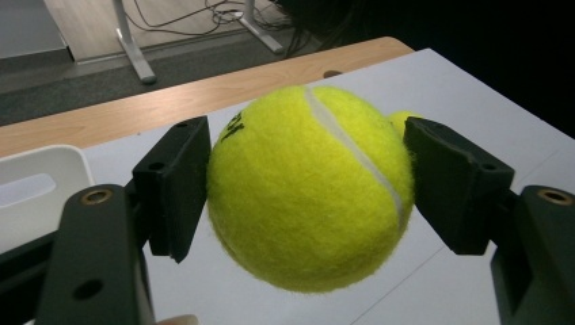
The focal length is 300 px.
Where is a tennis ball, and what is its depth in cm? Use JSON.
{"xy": [309, 179], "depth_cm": 6.4}
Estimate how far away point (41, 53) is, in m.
1.414
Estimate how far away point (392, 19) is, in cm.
143.6
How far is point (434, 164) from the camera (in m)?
0.086
